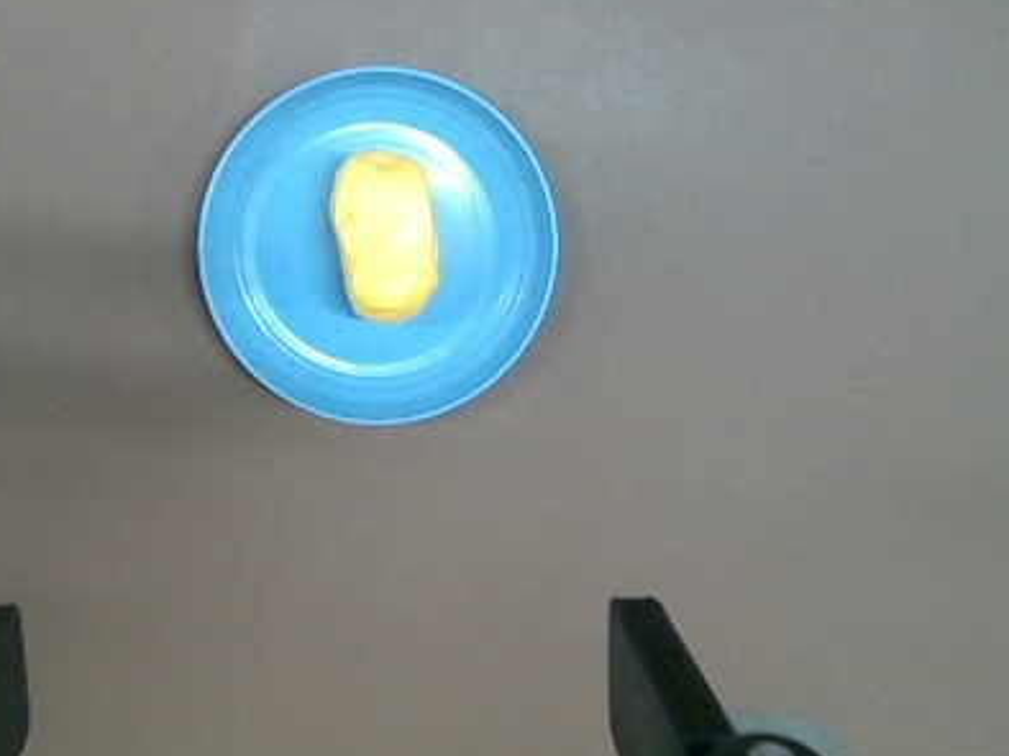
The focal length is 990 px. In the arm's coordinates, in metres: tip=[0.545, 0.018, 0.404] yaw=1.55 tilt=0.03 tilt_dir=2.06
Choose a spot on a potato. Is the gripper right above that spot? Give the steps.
Potato: at (385, 234)
Going straight down, the gripper lands at: (339, 291)
Error right in the image ≈ 0.025 m
Error up in the image ≈ 0.036 m
Image right, in the arm's axes = (cos(yaw), sin(yaw)) = (cos(1.55), sin(1.55)) = (0.021, 1.000)
Image up, in the arm's axes = (-sin(yaw), cos(yaw)) = (-1.000, 0.021)
Move = error right × image right + error up × image up = 0.025 × (0.021, 1.000) + 0.036 × (-1.000, 0.021) = (-0.035, 0.026) m
Target = tip + move = (0.545, 0.018) + (-0.035, 0.026) = (0.510, 0.044) m
Distance to move = √((-0.035)² + 0.026²) = 0.044 m
Lined up (within 0.02 m)? 0.044 ≥ 0.02, so no
